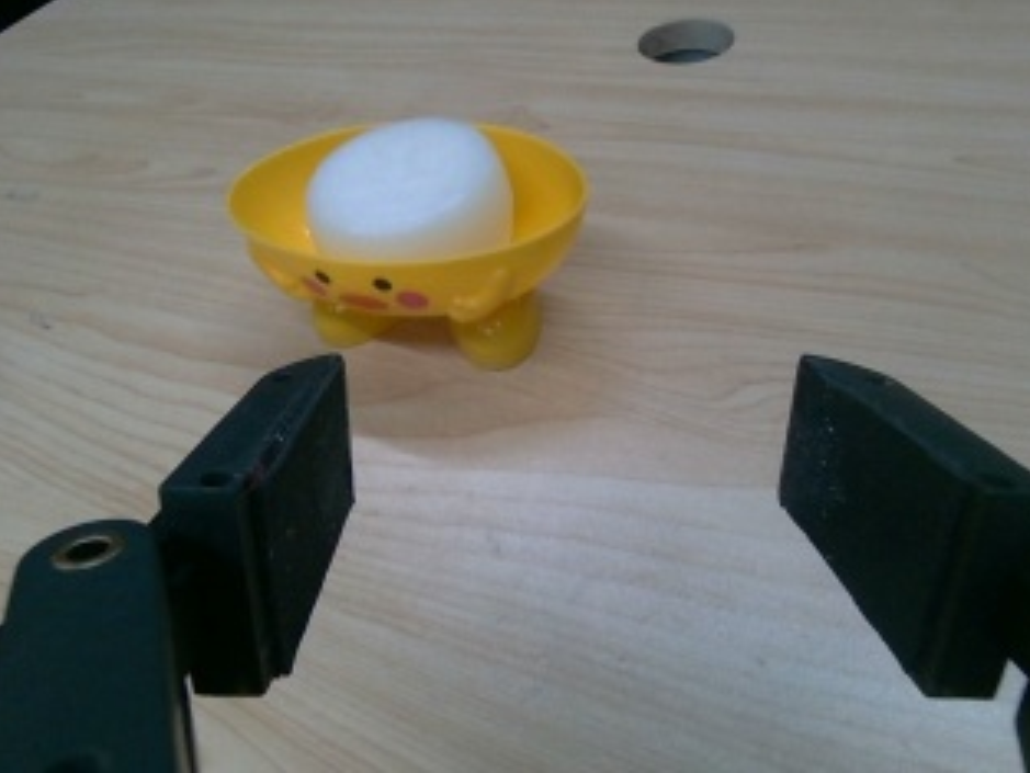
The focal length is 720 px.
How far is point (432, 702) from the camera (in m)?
0.18
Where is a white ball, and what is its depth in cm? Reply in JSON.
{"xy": [409, 202], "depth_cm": 21.3}
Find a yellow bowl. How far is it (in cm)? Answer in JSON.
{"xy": [468, 287], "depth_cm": 21.3}
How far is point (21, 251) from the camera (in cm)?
35.4
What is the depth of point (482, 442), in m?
0.23
